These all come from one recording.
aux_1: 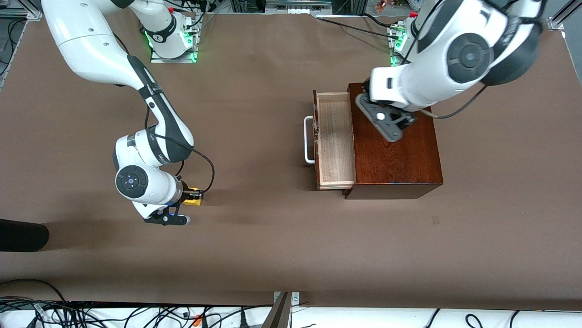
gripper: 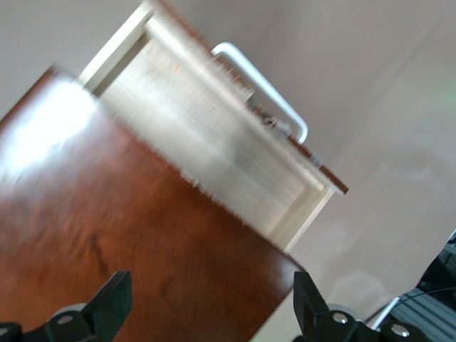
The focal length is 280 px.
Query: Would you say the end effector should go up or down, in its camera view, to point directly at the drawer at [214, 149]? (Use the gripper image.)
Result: up
